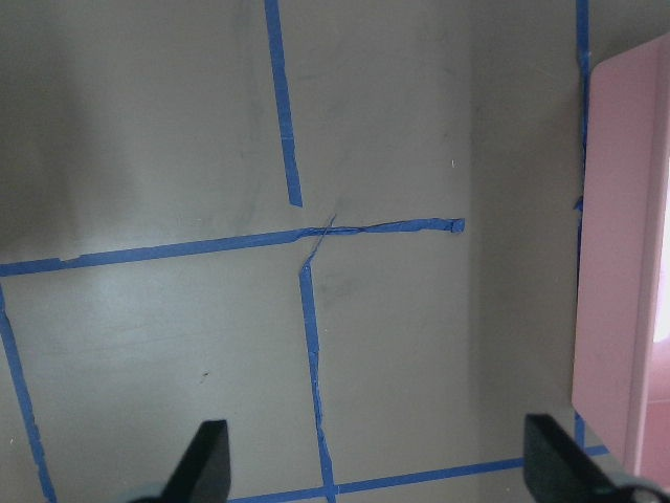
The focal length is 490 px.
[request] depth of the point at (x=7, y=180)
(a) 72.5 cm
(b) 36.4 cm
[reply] b
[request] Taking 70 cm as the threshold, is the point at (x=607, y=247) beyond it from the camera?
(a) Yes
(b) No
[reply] b
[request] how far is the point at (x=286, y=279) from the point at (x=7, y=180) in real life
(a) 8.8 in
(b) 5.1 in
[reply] a
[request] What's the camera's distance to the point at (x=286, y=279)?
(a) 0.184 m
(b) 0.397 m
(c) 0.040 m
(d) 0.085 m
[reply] b
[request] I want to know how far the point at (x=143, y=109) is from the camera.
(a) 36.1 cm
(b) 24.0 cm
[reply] a
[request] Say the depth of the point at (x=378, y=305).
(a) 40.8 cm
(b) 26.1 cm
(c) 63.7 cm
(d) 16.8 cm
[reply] a
